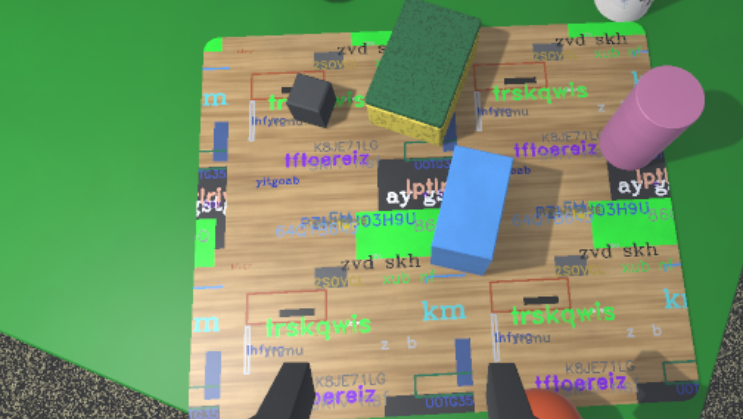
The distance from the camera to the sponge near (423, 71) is 33.6 cm.
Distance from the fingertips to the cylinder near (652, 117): 25.8 cm.
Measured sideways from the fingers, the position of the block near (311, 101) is 8.0 cm left.
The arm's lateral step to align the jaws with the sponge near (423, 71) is 0.3 cm right.
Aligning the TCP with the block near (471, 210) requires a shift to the right.
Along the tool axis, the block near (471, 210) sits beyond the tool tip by 17.3 cm.
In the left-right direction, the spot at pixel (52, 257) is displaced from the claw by 27.6 cm left.
